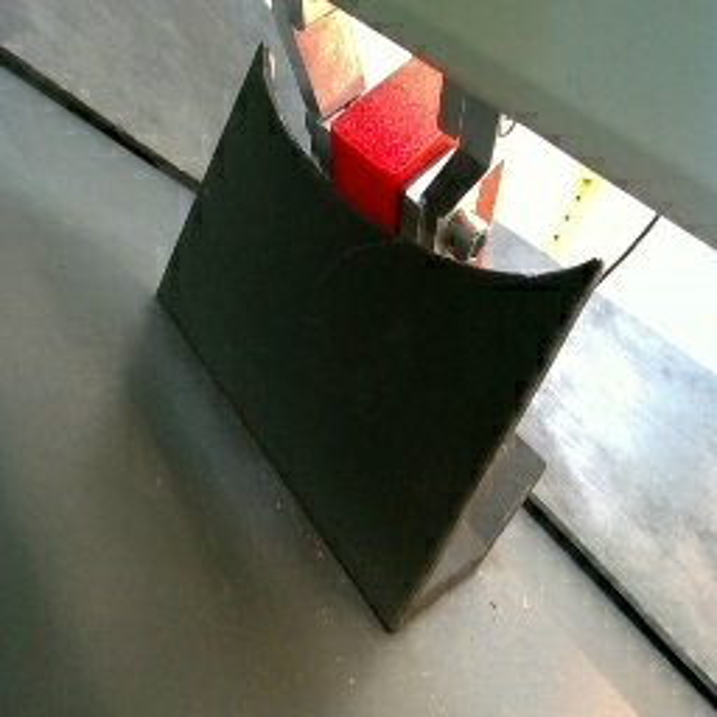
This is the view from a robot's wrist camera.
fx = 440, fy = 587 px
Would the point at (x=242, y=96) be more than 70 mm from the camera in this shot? Yes
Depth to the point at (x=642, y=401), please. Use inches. About 13.3 in
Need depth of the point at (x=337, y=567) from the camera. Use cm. About 10.5 cm
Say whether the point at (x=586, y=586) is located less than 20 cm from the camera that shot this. No
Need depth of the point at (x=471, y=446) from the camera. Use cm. About 9.6 cm
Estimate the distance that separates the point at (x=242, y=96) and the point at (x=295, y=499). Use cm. About 10.1 cm
